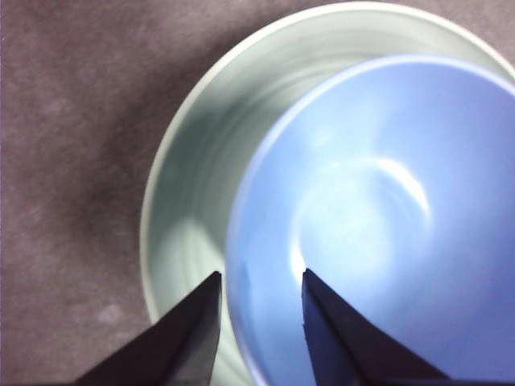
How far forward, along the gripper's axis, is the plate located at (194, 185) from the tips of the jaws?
Along the tool axis, the plate located at (194, 185) sits beyond the tool tip by 4 centimetres.
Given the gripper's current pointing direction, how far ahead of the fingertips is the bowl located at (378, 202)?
Only counting the approach direction, the bowl located at (378, 202) is forward of the fingertip plane by 6 centimetres.
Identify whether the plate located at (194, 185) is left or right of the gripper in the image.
With the gripper as reference, the plate located at (194, 185) sits to the left.
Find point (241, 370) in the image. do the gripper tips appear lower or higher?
In the image, the gripper tips appear higher than point (241, 370).
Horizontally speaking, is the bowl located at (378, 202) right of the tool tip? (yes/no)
yes
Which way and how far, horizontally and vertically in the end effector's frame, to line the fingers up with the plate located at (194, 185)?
The alignment correction needed for the plate located at (194, 185) in the gripper frame is 3 centimetres to the left and 2 centimetres up.
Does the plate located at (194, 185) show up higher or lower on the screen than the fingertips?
In the picture, the plate located at (194, 185) appears higher than the fingertips.
